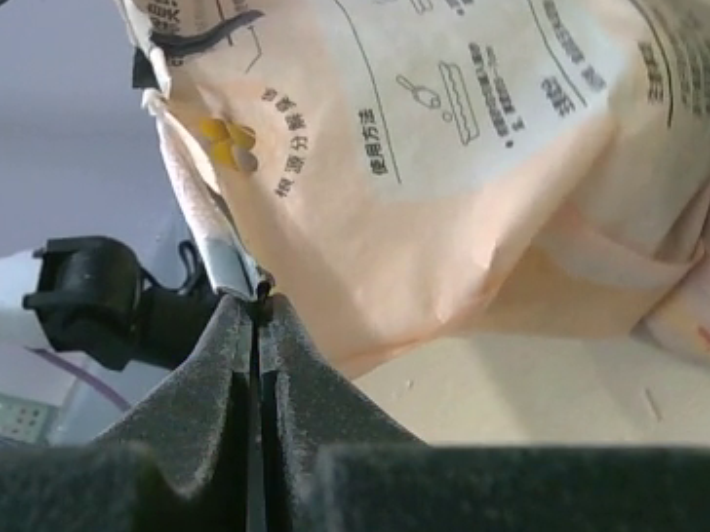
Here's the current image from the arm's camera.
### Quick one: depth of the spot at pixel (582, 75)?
About 19.6cm

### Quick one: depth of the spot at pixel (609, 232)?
About 21.4cm

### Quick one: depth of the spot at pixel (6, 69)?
About 73.6cm

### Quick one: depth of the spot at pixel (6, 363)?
About 108.1cm

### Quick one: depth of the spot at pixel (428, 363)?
About 39.4cm

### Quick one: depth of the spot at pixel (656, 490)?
About 3.6cm

